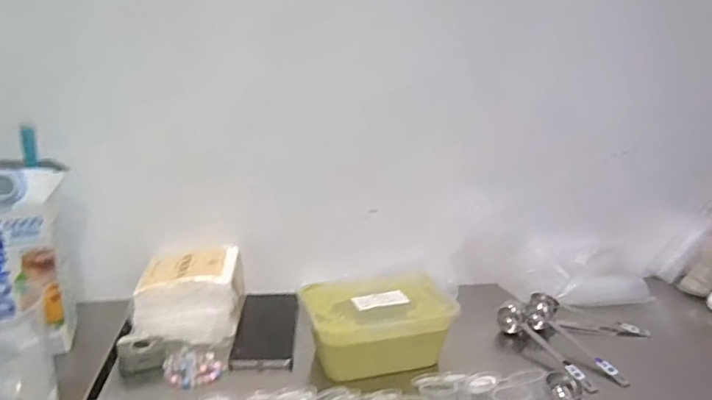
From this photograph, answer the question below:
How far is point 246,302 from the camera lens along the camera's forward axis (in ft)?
2.44

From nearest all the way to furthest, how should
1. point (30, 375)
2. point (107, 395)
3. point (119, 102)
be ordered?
1. point (30, 375)
2. point (107, 395)
3. point (119, 102)

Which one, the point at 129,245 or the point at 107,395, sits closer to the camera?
the point at 107,395

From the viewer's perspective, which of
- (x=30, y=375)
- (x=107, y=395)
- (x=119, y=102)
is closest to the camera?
(x=30, y=375)

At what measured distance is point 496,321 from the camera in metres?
0.72

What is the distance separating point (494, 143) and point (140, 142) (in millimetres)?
530

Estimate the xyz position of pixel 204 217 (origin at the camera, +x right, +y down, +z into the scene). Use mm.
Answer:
(-233, 26, 820)

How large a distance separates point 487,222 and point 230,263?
0.38 meters

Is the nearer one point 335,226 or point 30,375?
point 30,375

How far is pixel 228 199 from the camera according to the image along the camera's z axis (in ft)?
2.68

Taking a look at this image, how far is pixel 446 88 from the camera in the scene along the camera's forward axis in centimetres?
78.7

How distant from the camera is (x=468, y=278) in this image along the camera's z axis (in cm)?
82.0

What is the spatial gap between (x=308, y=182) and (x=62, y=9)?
402mm

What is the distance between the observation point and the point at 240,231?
81.9 cm

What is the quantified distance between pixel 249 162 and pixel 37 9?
336mm

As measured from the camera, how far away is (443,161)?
31.97 inches

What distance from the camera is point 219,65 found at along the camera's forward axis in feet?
2.53

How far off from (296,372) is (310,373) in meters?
0.02

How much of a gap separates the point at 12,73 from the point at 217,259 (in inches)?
14.59

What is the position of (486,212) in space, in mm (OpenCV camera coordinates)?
(199, 18, 815)

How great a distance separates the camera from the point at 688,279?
0.84 meters

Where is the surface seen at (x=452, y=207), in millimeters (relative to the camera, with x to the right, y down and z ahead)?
(148, 12, 819)
